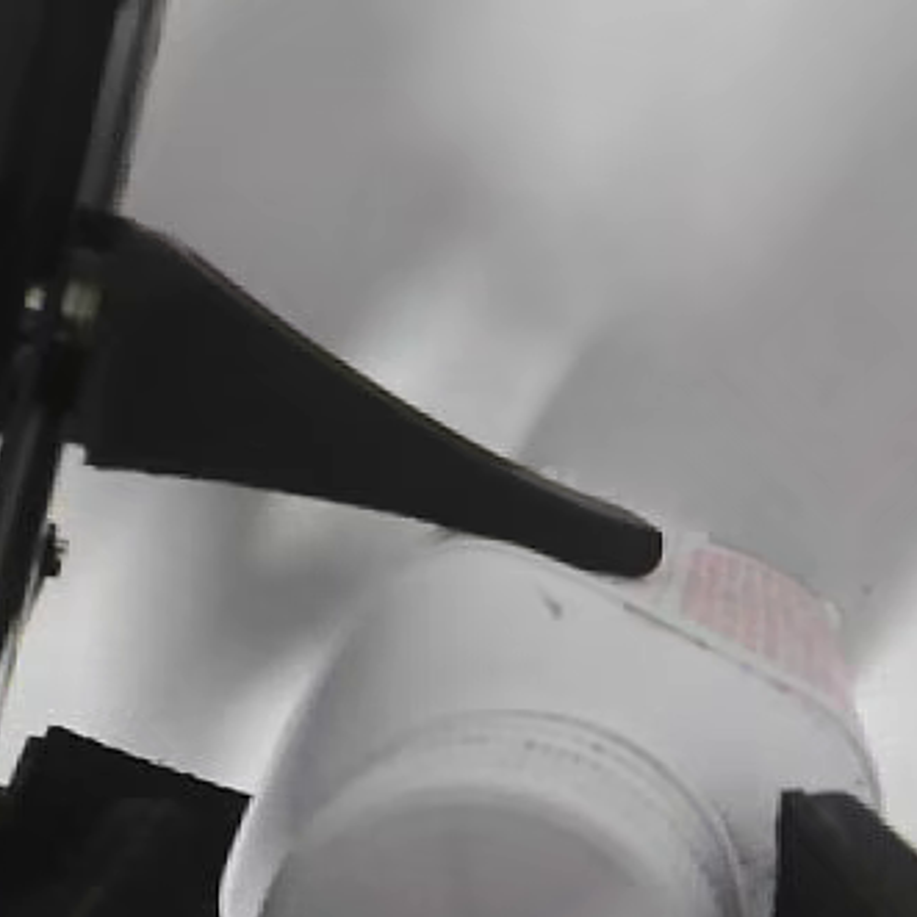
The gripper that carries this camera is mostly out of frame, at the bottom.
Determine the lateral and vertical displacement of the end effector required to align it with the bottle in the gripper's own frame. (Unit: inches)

Correction is 0.0 inches to the right and 0.4 inches up.

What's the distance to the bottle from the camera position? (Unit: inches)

I'd estimate 4.1 inches.

